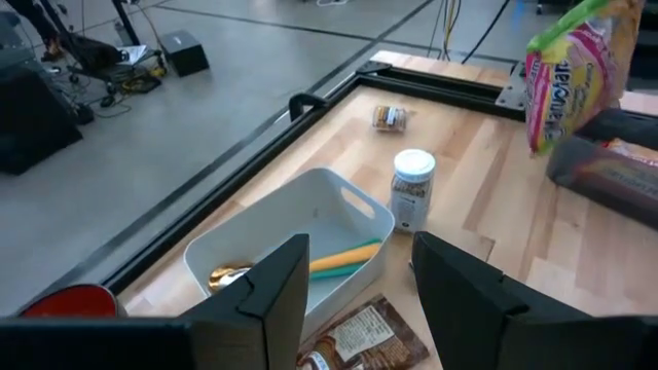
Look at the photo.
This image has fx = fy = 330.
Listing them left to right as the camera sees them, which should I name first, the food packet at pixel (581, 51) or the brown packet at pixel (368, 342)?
the brown packet
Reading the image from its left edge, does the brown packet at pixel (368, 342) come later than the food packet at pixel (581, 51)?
no
